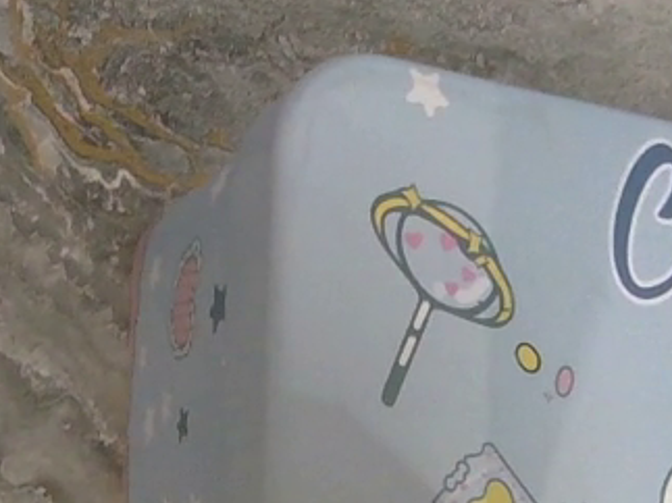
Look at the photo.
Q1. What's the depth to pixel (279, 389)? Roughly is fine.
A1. 0.09 meters.

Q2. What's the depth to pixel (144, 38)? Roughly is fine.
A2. 0.17 meters.

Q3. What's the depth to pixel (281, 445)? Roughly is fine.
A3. 0.09 meters.

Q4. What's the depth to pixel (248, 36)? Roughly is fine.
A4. 0.18 meters.

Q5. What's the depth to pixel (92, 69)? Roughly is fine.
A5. 0.16 meters.

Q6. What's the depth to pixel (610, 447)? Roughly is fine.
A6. 0.11 meters.

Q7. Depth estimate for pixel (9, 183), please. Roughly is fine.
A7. 0.15 meters.

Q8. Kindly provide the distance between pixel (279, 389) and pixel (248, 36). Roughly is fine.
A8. 0.11 meters.

